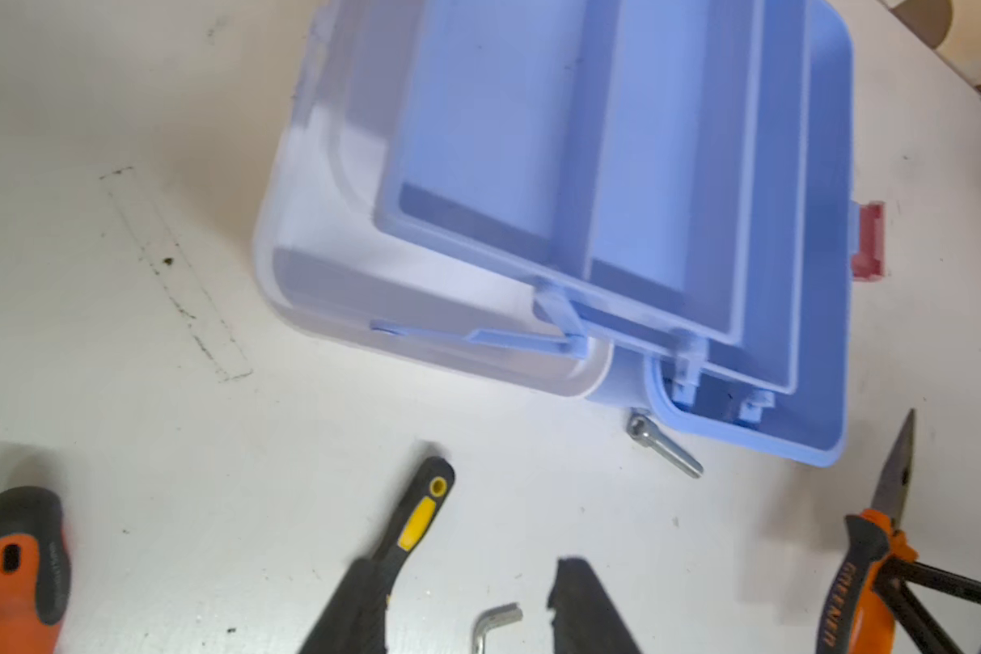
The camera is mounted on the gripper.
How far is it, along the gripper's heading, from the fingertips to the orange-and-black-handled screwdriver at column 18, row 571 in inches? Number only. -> 2.0
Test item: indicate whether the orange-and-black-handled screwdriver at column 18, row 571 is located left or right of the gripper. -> left
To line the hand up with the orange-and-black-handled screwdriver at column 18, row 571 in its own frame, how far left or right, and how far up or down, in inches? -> 5.4 left, 2.4 down
